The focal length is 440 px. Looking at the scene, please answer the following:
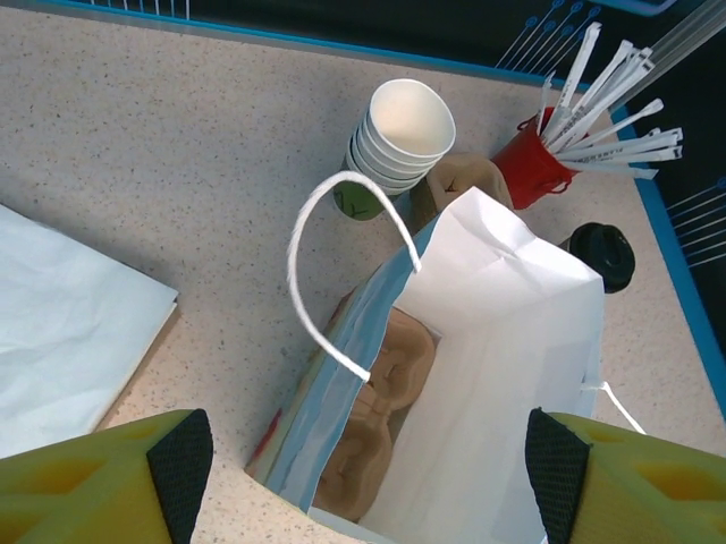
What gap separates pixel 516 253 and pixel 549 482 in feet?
0.760

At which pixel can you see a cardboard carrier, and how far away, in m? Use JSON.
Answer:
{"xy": [380, 419], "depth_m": 0.430}

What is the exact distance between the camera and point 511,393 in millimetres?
328

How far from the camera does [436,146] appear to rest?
43.6 cm

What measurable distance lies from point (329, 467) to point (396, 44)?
1.999ft

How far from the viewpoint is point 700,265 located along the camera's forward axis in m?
0.742

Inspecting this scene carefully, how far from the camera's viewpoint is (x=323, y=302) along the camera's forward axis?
507 mm

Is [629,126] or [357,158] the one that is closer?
[357,158]

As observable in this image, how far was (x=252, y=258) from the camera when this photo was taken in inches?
19.50

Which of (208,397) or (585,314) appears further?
(208,397)

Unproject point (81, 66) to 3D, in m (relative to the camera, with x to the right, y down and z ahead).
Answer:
(-0.325, -0.237, 0.503)

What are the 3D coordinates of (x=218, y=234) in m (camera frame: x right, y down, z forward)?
(-0.161, -0.042, 0.492)

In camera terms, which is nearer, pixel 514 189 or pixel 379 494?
pixel 379 494

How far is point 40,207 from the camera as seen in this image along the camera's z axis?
438 millimetres

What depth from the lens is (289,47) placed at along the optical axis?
2.034 ft

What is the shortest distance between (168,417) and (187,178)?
46.7 centimetres

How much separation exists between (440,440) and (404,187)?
9.72 inches

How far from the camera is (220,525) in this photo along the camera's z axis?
1.314 ft
